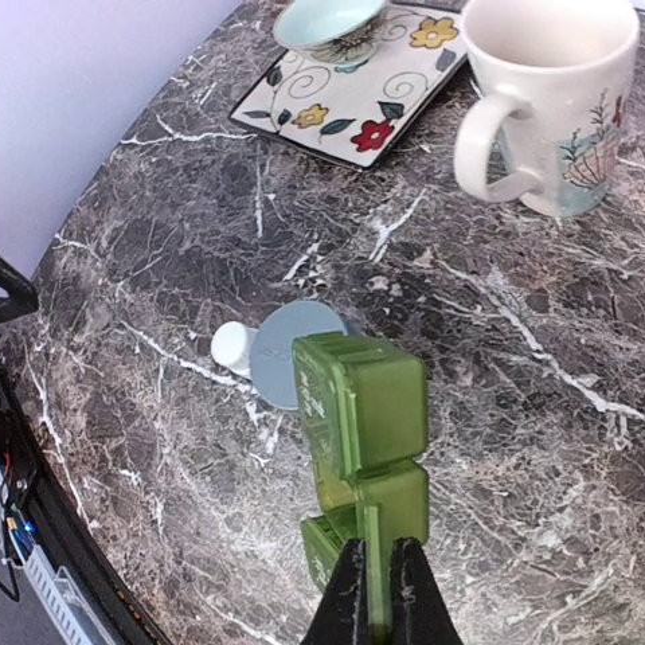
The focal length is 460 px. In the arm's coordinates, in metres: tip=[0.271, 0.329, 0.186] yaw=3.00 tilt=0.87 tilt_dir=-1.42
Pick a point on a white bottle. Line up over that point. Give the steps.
White bottle: pixel (233, 339)
Where the gripper would land: (479, 517)
Offset right in the picture ≈ -0.138 m
Offset up in the picture ≈ 0.107 m
Picture right, in the arm's axes = (cos(yaw), sin(yaw)) = (cos(3.00), sin(3.00)) = (-0.990, 0.141)
Picture up, in the arm's axes = (-sin(yaw), cos(yaw)) = (-0.141, -0.990)
Move = offset right × picture right + offset up × picture up = -0.138 × (-0.990, 0.141) + 0.107 × (-0.141, -0.990) = (0.122, -0.125) m
Target = tip + move = (0.271, 0.329) + (0.122, -0.125) = (0.393, 0.204) m
Distance to move = √(0.122² + (-0.125)²) = 0.175 m
Lined up before moving (within 0.02 m)? 0.175 ≥ 0.02, so no
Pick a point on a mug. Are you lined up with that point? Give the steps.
Mug: pixel (561, 161)
Where the gripper would land: (479, 517)
Offset right in the picture ≈ 0.070 m
Offset up in the picture ≈ 0.183 m
Picture right, in the arm's axes = (cos(yaw), sin(yaw)) = (cos(3.00), sin(3.00)) = (-0.990, 0.141)
Picture up, in the arm's axes = (-sin(yaw), cos(yaw)) = (-0.141, -0.990)
Move = offset right × picture right + offset up × picture up = 0.070 × (-0.990, 0.141) + 0.183 × (-0.141, -0.990) = (-0.095, -0.171) m
Target = tip + move = (0.271, 0.329) + (-0.095, -0.171) = (0.176, 0.158) m
Distance to move = √((-0.095)² + (-0.171)²) = 0.196 m
Lined up (within 0.02 m)? 0.196 ≥ 0.02, so no
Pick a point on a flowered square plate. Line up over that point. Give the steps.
Flowered square plate: pixel (343, 114)
Where the gripper would land: (479, 517)
Offset right in the picture ≈ -0.091 m
Offset up in the picture ≈ 0.329 m
Picture right, in the arm's axes = (cos(yaw), sin(yaw)) = (cos(3.00), sin(3.00)) = (-0.990, 0.141)
Picture up, in the arm's axes = (-sin(yaw), cos(yaw)) = (-0.141, -0.990)
Move = offset right × picture right + offset up × picture up = -0.091 × (-0.990, 0.141) + 0.329 × (-0.141, -0.990) = (0.044, -0.339) m
Target = tip + move = (0.271, 0.329) + (0.044, -0.339) = (0.315, -0.010) m
Distance to move = √(0.044² + (-0.339)²) = 0.342 m
Lined up before moving (within 0.02 m)? 0.342 ≥ 0.02, so no
